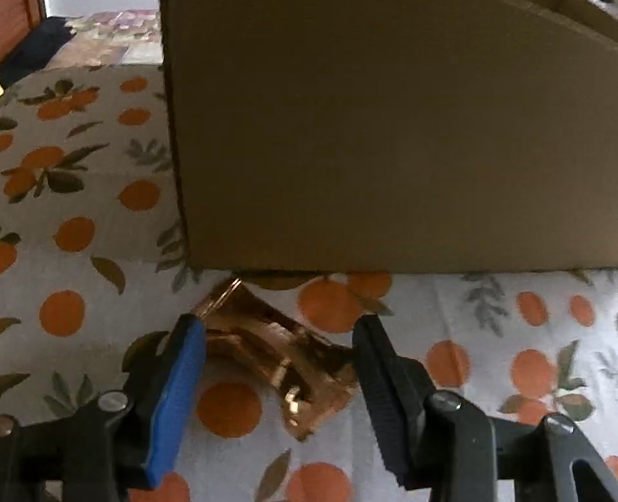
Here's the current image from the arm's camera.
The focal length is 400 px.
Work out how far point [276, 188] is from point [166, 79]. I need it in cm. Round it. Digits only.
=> 5
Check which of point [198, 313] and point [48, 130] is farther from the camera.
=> point [48, 130]
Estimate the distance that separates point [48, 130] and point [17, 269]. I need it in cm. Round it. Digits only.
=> 10
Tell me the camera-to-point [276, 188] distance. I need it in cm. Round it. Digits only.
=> 12
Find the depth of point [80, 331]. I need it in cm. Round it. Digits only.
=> 12
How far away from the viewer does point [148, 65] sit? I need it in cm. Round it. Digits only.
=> 25
